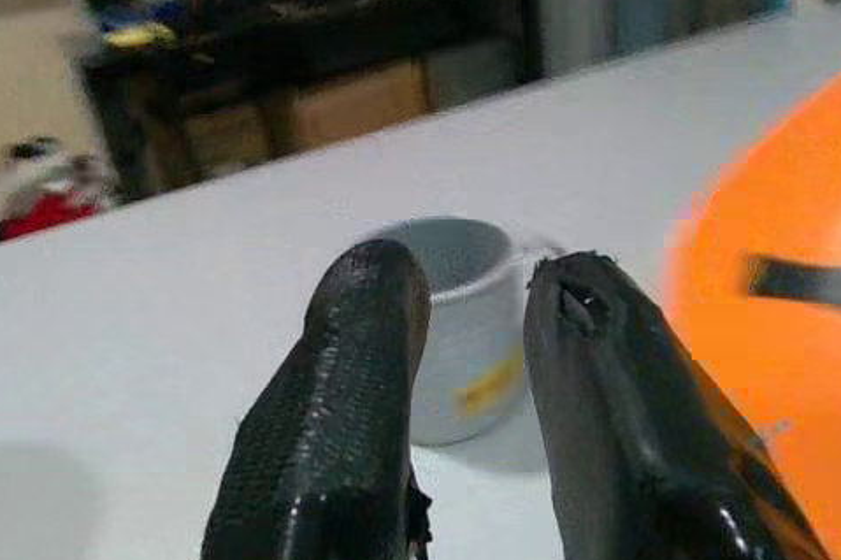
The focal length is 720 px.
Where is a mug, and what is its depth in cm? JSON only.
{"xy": [455, 316], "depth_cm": 29.5}
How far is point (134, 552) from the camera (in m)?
0.305
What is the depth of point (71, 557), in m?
0.307
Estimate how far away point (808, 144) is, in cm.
25.5
